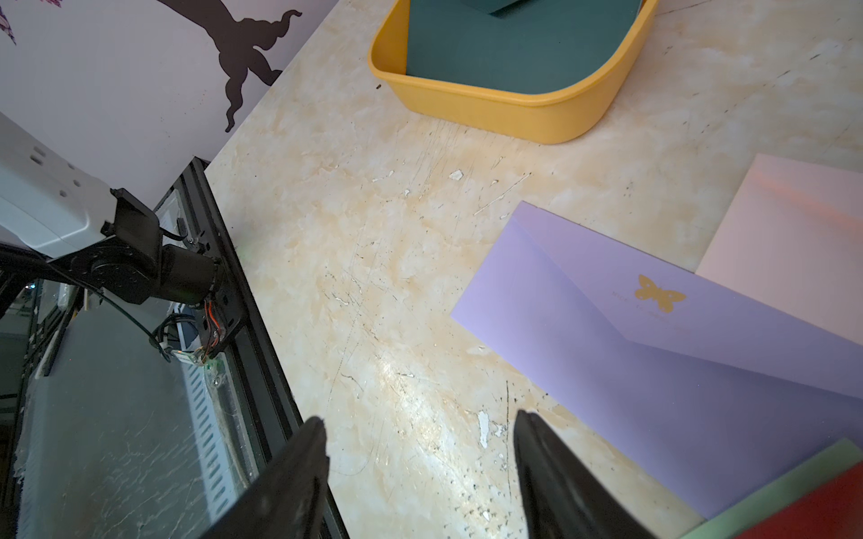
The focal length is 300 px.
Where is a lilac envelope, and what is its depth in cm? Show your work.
Position in the image: (654, 364)
Edge pixels: (625, 455), (701, 277)
Apparent span = sqrt((701 - 625)^2 + (455 - 277)^2) = 194 px
True span ≈ 11.2 cm
Depth = focal length * true span / apparent span = 300 * 11.2 / 194 = 17.3 cm
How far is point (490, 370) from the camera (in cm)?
22.6
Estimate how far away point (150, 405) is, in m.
0.40
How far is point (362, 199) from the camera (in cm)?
34.7
